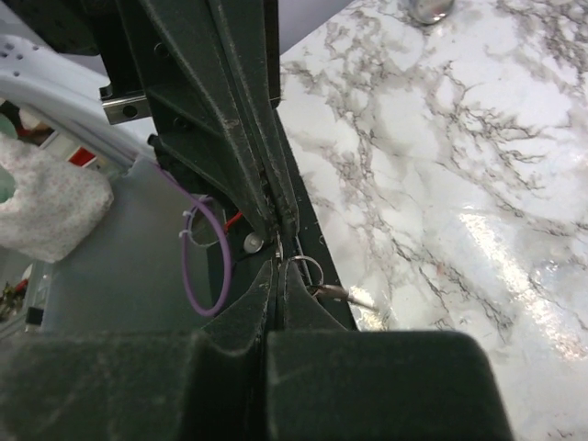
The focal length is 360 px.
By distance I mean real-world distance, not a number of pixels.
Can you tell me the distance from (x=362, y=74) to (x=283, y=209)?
1.424 ft

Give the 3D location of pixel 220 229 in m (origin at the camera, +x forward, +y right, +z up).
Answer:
(0.382, -0.081, -0.007)

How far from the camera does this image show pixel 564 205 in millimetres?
292

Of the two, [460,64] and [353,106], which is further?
[353,106]

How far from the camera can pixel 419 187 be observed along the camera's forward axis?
36.9cm

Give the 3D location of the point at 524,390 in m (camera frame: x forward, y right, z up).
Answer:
(0.253, 0.162, -0.120)

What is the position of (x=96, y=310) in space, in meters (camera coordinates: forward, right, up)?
(0.565, -0.315, -0.140)

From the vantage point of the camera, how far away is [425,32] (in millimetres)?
463

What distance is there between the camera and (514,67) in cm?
37.2

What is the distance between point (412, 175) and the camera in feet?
1.25

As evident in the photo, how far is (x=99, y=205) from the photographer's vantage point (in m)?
0.66

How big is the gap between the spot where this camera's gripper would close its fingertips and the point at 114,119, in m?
0.10

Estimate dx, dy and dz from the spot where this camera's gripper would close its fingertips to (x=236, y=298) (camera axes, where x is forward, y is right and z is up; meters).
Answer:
(0.276, -0.064, -0.069)

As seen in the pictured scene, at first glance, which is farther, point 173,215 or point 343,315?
point 173,215

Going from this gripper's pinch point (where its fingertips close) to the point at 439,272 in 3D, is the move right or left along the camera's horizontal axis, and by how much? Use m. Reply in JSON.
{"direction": "right", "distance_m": 0.134}

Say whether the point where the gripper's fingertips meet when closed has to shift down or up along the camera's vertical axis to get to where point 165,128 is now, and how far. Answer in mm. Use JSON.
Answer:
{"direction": "up", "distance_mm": 60}

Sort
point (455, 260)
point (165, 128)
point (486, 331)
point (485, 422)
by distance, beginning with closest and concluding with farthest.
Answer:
point (485, 422) < point (165, 128) < point (486, 331) < point (455, 260)

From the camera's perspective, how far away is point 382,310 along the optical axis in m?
0.33

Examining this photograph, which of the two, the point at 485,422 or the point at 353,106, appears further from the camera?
the point at 353,106

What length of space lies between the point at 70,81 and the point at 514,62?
18.41 inches

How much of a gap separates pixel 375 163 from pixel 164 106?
301 millimetres

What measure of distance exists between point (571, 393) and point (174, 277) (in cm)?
44.4

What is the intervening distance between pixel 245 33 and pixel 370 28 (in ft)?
1.60

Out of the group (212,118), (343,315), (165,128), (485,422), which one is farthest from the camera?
(343,315)

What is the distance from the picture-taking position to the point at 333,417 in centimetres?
2.9

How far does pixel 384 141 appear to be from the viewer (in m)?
0.42

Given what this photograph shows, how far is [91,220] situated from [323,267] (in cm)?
49.4
